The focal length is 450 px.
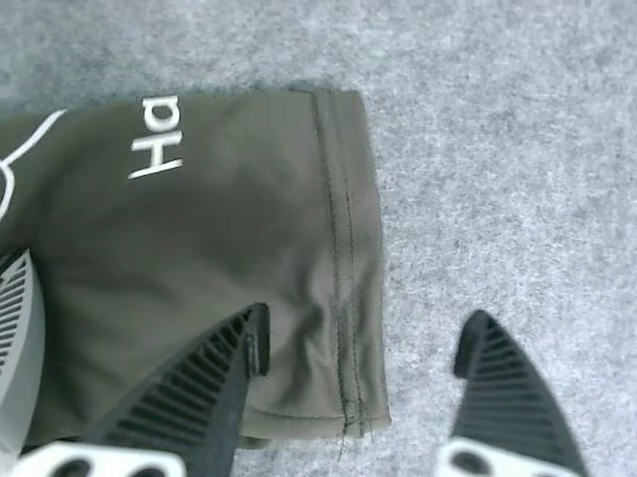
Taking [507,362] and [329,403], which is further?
[329,403]

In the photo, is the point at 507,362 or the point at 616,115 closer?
the point at 507,362

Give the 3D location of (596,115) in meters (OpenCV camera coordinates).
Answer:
(0.109, -0.046, 0.174)

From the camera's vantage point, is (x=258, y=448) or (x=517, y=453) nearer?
(x=517, y=453)

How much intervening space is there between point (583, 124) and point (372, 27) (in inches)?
3.53

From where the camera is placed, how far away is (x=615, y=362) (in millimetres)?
179

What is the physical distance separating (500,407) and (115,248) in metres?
0.128

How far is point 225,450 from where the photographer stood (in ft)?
0.309

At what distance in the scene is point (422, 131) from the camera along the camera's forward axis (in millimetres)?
179

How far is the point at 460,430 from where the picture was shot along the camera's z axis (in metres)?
0.082

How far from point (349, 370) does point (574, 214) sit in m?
0.107

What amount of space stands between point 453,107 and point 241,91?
0.278 ft

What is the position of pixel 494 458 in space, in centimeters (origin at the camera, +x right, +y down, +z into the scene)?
(2.9, 3.6, 7.4)

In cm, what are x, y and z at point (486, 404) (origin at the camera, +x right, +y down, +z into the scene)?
(3.3, 3.3, 8.8)

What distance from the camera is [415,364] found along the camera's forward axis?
0.184m

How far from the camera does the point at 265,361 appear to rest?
0.392 feet

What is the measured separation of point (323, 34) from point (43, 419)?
175mm

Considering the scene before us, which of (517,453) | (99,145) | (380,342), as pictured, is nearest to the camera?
(517,453)

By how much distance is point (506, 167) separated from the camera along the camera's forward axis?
177mm

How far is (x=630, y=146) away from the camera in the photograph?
0.174m

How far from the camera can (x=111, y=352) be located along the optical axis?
0.519ft

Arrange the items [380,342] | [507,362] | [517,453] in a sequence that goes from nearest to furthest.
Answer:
[517,453] < [507,362] < [380,342]
